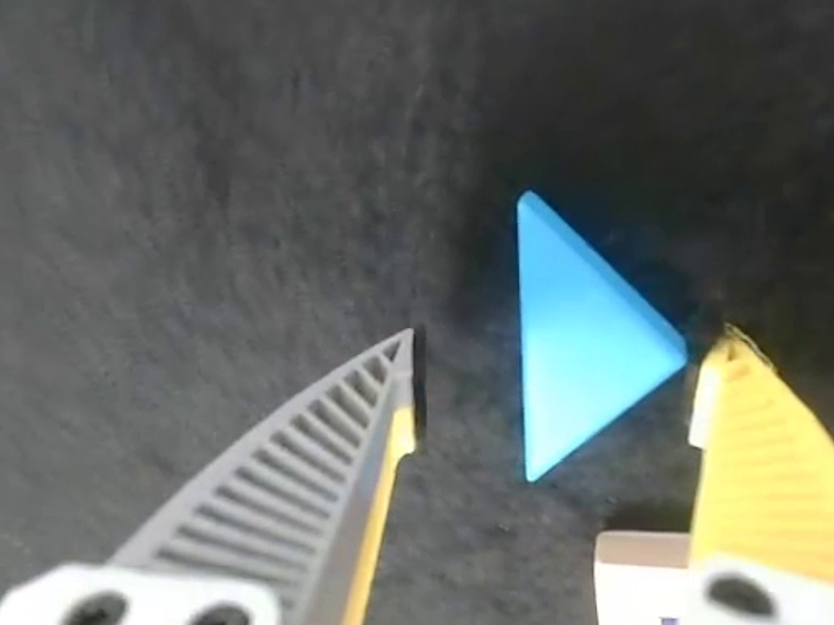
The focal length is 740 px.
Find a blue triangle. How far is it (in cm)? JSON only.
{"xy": [585, 332], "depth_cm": 11.9}
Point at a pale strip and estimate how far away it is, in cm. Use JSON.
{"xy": [643, 554], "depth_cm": 13.8}
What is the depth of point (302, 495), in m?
0.09
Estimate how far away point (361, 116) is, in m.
0.13
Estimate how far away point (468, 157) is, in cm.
12.3
